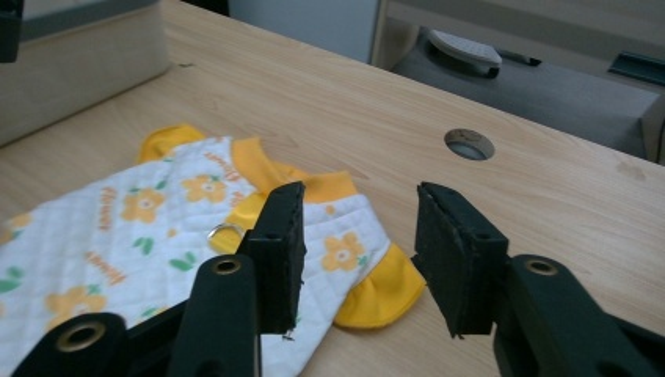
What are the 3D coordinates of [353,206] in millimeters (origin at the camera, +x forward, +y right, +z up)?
(236, 15, -13)

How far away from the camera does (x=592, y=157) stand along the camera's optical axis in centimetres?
33.6

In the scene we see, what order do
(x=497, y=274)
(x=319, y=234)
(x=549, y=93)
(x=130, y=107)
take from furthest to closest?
(x=549, y=93)
(x=130, y=107)
(x=319, y=234)
(x=497, y=274)

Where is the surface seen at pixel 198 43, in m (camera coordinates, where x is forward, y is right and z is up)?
(0.440, -0.173, 0.188)

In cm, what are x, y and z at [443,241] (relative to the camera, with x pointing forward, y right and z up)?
(8.1, 2.6, -1.3)

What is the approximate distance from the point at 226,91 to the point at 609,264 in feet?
1.225

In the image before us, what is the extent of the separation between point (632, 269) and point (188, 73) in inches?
17.68

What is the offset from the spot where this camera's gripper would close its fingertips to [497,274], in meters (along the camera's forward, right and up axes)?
(-0.043, 0.025, -0.011)

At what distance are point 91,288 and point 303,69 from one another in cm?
31.6

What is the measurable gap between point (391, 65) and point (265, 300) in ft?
5.359

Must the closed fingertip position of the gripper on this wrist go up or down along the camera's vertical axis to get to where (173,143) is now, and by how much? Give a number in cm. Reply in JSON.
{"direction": "up", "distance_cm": 4.3}

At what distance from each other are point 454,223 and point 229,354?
0.054 m

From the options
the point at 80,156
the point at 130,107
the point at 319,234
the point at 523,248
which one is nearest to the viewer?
the point at 319,234

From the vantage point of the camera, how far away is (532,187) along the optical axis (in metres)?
0.299

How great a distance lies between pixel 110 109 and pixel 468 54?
162.4cm

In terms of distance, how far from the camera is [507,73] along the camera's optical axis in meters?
1.645

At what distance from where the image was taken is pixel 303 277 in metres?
0.204

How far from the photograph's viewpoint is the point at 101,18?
0.292m

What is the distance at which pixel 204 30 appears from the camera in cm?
46.9

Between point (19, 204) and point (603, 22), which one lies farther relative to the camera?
point (603, 22)

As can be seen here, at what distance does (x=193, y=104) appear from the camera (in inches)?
13.63

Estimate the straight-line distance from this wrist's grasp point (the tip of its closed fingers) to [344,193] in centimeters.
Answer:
13.2

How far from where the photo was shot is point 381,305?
7.97 inches

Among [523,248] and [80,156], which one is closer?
[523,248]

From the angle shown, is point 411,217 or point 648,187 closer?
point 411,217

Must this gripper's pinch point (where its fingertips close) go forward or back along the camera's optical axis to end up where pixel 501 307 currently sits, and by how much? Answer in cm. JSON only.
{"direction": "back", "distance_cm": 4.3}

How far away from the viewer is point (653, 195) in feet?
0.997
